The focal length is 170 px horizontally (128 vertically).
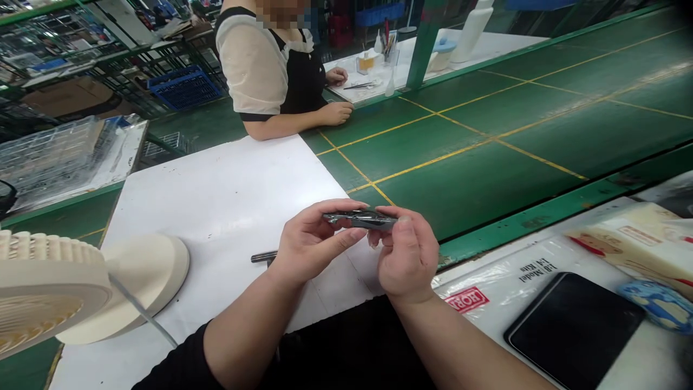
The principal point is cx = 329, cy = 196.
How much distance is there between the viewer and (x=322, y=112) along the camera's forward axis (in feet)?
1.681

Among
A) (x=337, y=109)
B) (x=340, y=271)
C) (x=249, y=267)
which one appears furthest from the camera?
(x=337, y=109)

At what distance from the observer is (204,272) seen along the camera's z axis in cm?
33.1

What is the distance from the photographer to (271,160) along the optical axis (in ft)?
1.595

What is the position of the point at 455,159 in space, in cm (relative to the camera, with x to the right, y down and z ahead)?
(30.1, -11.7, 40.7)

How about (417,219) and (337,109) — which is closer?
(417,219)

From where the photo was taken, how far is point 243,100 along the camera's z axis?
441 millimetres

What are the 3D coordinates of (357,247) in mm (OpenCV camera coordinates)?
(52, 121, 309)

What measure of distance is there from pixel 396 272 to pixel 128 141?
1.230m

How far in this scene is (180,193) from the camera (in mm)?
468

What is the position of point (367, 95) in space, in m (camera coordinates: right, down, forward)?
(0.140, -0.504, 0.637)

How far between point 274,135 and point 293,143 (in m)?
0.064

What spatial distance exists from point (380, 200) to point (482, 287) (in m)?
0.240

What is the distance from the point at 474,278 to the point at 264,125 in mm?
644

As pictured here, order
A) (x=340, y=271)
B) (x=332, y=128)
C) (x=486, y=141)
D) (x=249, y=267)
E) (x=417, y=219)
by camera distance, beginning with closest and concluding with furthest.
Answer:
(x=417, y=219)
(x=340, y=271)
(x=249, y=267)
(x=486, y=141)
(x=332, y=128)

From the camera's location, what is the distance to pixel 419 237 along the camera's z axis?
0.196 m

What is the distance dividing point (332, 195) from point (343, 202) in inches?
7.18

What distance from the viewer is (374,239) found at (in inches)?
9.58

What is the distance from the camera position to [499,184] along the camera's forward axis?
35.0cm

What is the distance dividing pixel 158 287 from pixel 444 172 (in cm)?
62.5

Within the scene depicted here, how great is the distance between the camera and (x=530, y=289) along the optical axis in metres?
0.243

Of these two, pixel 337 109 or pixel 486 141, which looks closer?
pixel 486 141

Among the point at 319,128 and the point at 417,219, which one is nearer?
the point at 417,219
